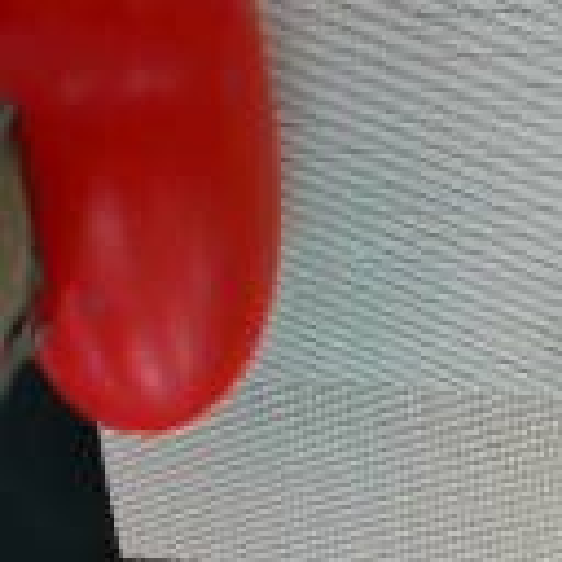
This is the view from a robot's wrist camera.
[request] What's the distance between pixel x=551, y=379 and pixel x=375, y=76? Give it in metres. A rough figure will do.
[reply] Around 0.08m, point to point.
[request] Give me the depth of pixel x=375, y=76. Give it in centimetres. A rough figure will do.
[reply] It's about 10cm away.
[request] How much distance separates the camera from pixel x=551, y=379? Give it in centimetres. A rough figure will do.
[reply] 14cm.
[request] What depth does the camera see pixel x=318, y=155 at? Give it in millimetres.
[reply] Approximately 106mm.
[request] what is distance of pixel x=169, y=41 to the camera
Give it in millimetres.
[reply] Approximately 62mm.
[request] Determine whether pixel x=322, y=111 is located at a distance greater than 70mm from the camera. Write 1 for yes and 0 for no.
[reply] 1
